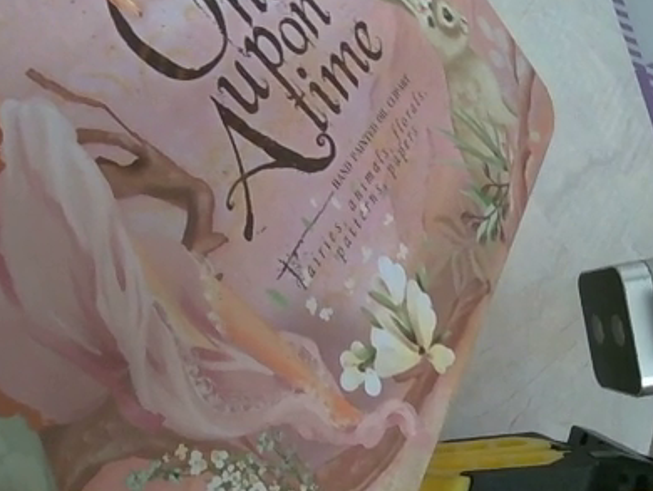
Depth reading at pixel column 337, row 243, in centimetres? 15.1 cm.
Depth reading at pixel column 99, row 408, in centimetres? 11.2 cm.
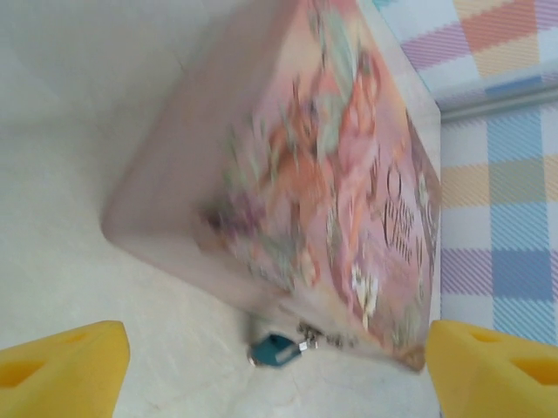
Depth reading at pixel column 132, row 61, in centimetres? 18.2 cm.
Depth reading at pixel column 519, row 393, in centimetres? 6.1 cm.
